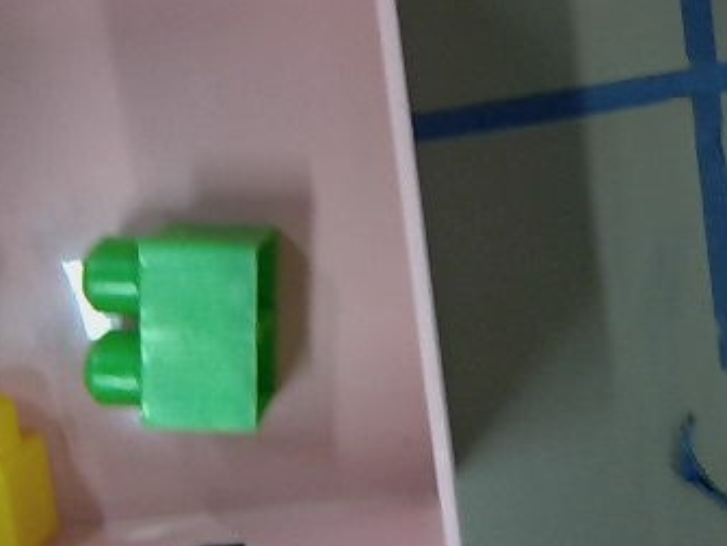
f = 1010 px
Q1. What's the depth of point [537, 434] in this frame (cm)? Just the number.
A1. 36.2

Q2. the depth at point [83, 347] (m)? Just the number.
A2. 0.374

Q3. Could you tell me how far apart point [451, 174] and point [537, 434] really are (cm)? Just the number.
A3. 9.9

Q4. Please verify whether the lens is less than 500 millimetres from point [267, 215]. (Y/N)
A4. Y

